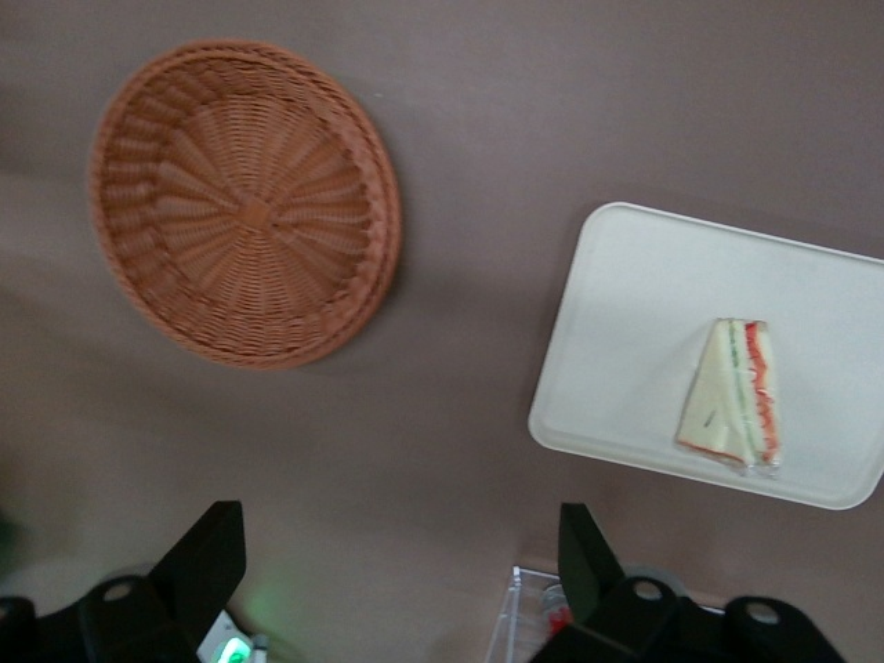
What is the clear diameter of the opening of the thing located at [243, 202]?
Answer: 274 mm
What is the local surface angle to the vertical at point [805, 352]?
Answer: 90 degrees
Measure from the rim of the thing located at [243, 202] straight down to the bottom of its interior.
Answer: 49 mm
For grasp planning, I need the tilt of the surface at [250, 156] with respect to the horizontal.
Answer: 3 degrees
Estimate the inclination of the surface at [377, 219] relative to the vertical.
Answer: 39 degrees
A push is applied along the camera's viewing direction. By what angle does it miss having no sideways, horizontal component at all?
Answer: 17 degrees
